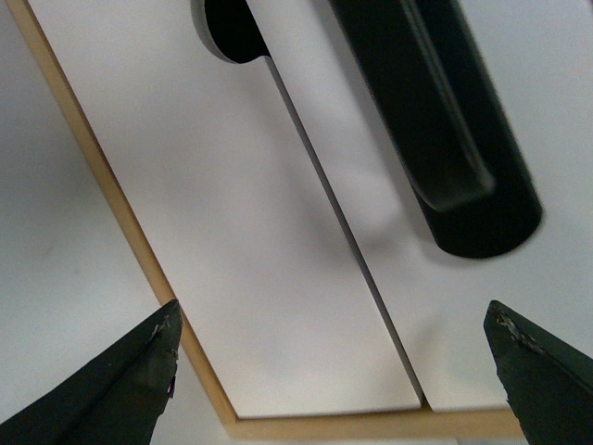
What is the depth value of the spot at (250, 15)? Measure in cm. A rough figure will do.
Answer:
Roughly 12 cm.
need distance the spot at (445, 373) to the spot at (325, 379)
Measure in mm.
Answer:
Just about 49 mm.
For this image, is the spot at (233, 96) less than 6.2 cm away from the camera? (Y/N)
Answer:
N.
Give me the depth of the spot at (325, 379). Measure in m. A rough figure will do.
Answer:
It's 0.15 m away.
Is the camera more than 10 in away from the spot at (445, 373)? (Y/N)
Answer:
N.
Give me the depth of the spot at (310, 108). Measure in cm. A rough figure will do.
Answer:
Estimated at 12 cm.
